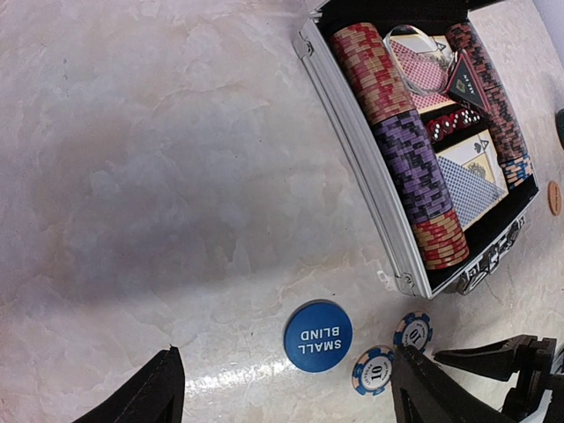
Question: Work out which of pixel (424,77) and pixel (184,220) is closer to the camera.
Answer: pixel (184,220)

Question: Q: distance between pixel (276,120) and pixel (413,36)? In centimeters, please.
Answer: 13.6cm

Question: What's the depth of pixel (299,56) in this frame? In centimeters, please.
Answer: 20.8cm

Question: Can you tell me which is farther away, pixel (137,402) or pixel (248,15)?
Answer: pixel (248,15)

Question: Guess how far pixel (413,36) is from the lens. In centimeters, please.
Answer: 20.7cm

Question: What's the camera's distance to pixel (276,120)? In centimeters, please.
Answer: 19.9cm

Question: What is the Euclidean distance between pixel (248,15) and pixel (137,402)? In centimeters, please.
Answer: 23.9cm

